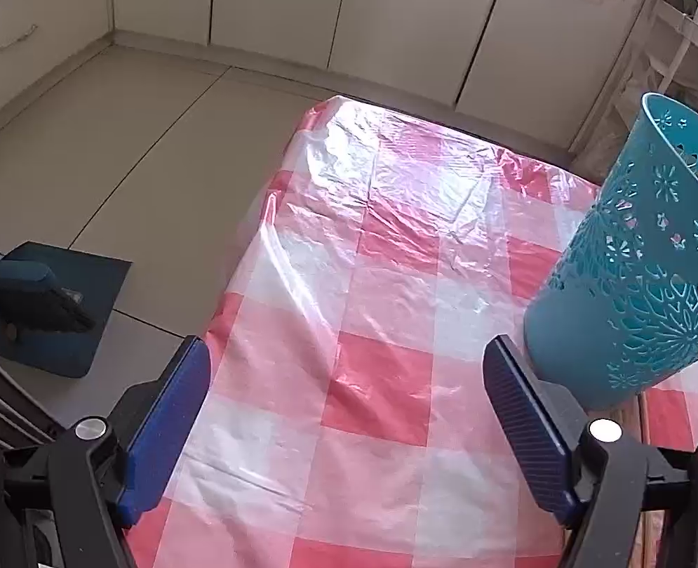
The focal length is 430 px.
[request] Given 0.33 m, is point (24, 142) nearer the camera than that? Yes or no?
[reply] no
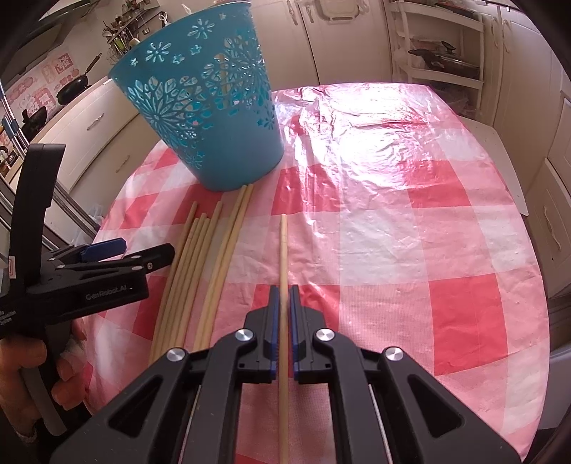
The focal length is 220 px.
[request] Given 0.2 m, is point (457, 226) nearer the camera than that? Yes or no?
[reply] yes
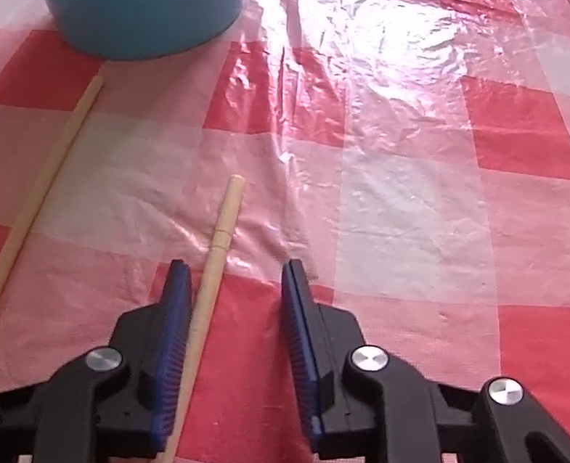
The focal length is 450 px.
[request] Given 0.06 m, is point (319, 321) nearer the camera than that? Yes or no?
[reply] no
